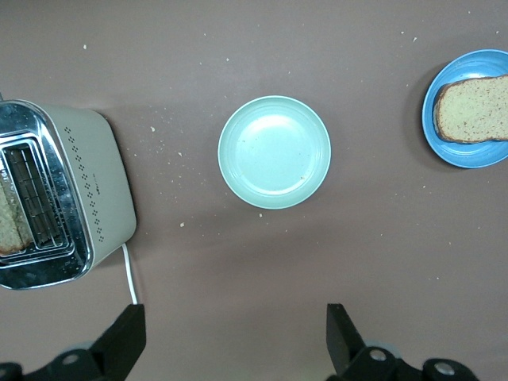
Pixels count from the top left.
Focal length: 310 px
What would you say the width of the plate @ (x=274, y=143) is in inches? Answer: 7.8
